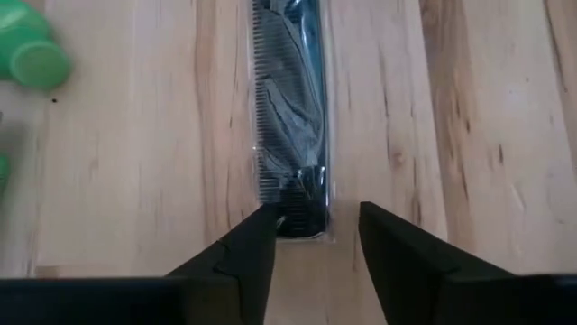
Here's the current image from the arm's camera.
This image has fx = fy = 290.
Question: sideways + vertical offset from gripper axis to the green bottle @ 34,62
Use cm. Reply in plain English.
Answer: The alignment correction needed for the green bottle @ 34,62 in the gripper frame is 13 centimetres left and 5 centimetres up.

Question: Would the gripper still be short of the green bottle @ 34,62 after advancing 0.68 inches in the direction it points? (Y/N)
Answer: Y

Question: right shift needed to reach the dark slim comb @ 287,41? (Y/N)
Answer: N

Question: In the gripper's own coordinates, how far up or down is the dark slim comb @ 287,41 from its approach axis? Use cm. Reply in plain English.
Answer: The up/down offset of the dark slim comb @ 287,41 from the tool axis, in the end effector's frame, is 6 centimetres up.

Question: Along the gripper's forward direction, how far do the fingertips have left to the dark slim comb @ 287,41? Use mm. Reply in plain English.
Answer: In the gripper's forward direction, the gap from the tips to the dark slim comb @ 287,41 measures 24 millimetres.

